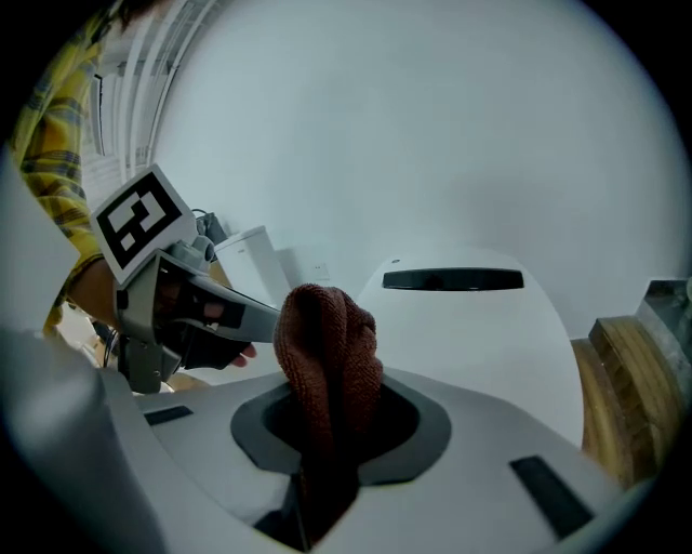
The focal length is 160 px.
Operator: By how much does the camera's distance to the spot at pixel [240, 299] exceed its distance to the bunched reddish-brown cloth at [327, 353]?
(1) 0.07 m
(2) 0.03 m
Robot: 2
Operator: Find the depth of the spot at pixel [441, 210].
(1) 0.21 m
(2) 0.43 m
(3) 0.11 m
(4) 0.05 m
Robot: 2
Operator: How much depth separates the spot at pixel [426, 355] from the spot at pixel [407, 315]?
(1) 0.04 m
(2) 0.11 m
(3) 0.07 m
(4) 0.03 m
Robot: 3
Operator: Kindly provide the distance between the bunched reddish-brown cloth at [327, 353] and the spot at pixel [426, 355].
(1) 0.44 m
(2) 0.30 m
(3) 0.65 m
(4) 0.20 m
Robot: 4
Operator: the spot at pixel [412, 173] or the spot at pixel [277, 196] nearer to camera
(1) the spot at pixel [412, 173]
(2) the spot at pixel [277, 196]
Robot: 1
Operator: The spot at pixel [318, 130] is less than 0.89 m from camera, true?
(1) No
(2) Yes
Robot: 2
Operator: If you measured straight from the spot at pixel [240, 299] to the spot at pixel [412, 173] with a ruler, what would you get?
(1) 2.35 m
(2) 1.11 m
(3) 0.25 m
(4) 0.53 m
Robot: 4
